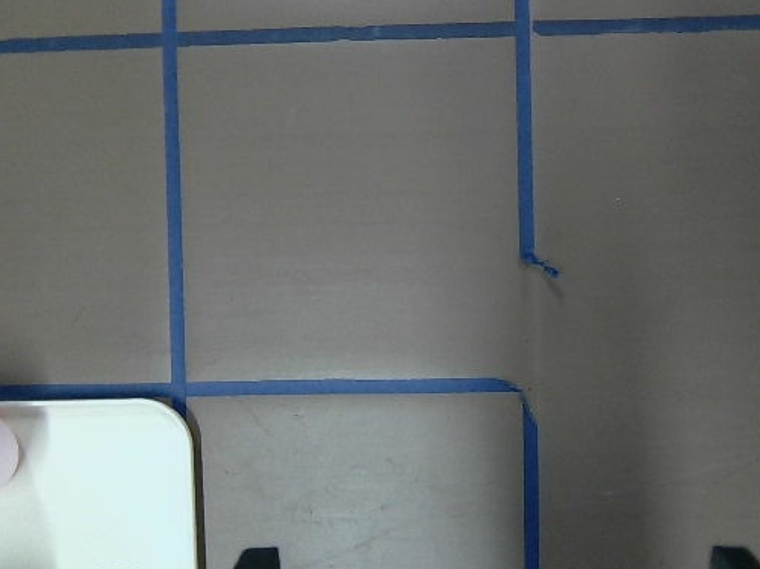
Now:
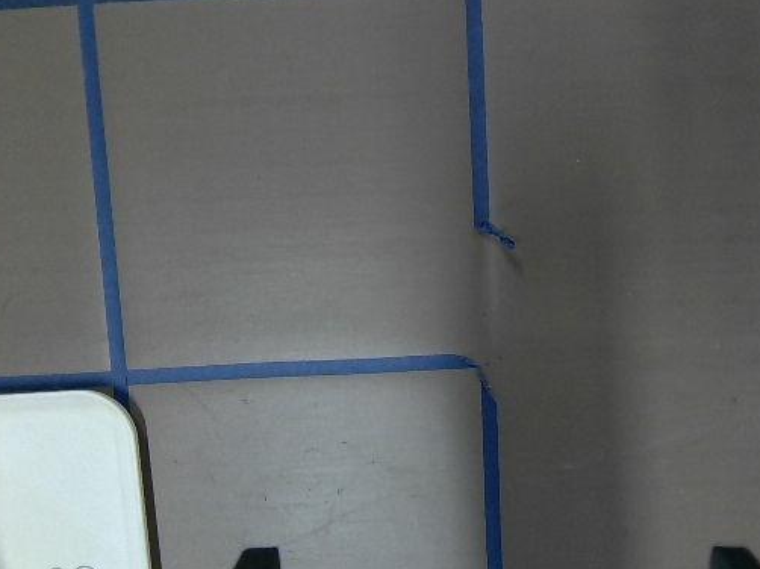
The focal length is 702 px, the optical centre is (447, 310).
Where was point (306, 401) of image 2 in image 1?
[354, 419]
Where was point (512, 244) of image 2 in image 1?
[555, 274]
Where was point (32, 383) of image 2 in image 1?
[97, 392]
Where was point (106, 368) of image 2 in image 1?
[167, 379]
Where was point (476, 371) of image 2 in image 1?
[518, 395]
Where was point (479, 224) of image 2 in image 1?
[524, 255]
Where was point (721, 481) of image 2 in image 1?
[756, 513]
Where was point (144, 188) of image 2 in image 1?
[214, 213]
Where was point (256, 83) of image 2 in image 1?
[322, 120]
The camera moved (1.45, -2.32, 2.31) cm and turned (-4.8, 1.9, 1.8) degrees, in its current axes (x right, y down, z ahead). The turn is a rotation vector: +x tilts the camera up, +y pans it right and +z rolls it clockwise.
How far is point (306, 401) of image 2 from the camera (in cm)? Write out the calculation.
In image 1: (354, 419)
Lens distortion: small
With the camera's turn undone = (354, 419) rotated by (4.8, -1.9, -1.8) degrees = (334, 363)
Disparity in y = 363 - 401 = -38 px
Pixels from centre = 363 - 310 = 53 px
Depth = (focal length * move down - pixels from centre * move ahead) / disparity = (702 * (-2.32) - 53 * 2.31) / (-38) = (-1628.64 - 122.43) / (-38) = -1751.07 / (-38) = 46.1 cm
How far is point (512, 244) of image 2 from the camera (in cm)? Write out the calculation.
In image 1: (555, 274)
Lens distortion: small
With the camera's turn undone = (555, 274) rotated by (4.8, -1.9, -1.8) degrees = (530, 212)
Disparity in y = 212 - 244 = -32 px
Pixels from centre = 212 - 310 = -98 px
Depth = (focal length * move down - pixels from centre * move ahead) / disparity = (702 * (-2.32) - (-98) * 2.31) / (-32) = (-1628.64 - (-226.38)) / (-32) = -1402.26 / (-32) = 43.8 cm
